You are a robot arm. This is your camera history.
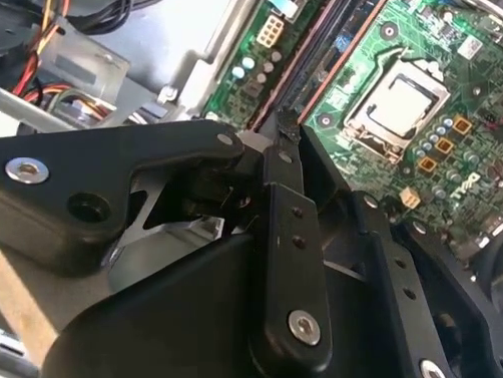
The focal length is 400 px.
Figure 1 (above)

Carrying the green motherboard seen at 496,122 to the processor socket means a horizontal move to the left in the frame.
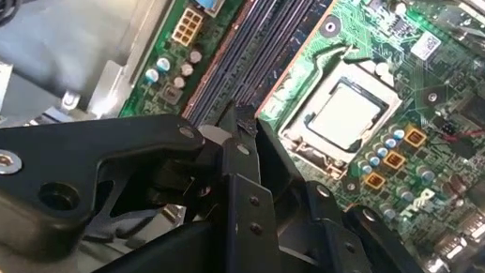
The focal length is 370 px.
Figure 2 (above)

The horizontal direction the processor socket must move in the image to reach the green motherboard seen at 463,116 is right.
